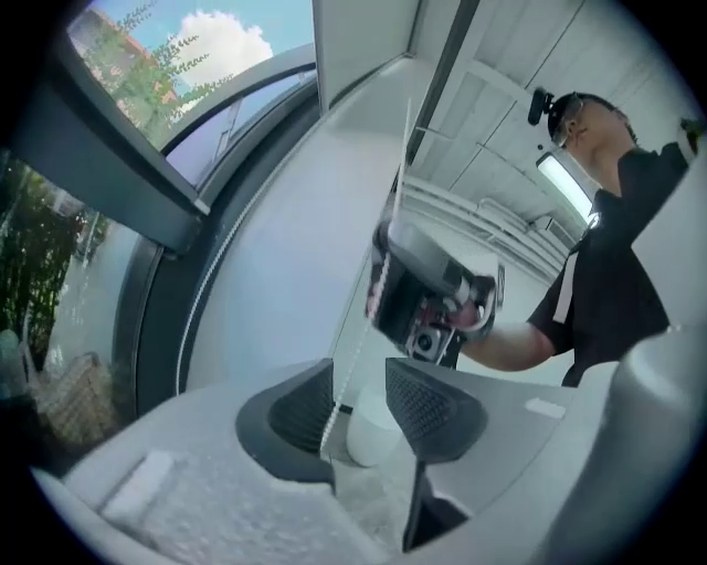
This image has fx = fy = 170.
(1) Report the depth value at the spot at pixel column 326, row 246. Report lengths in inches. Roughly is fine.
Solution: Close to 10 inches.
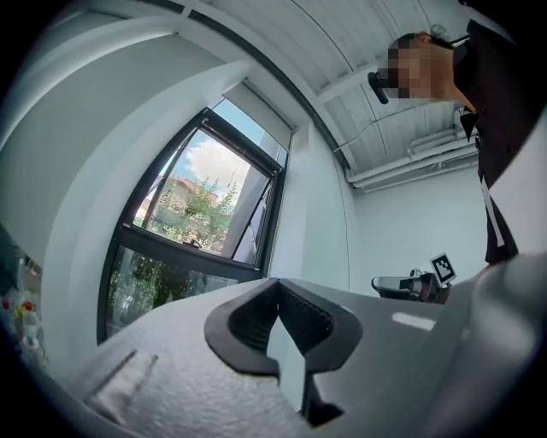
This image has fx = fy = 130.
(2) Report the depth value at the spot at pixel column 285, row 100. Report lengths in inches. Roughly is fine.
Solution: Close to 38 inches.
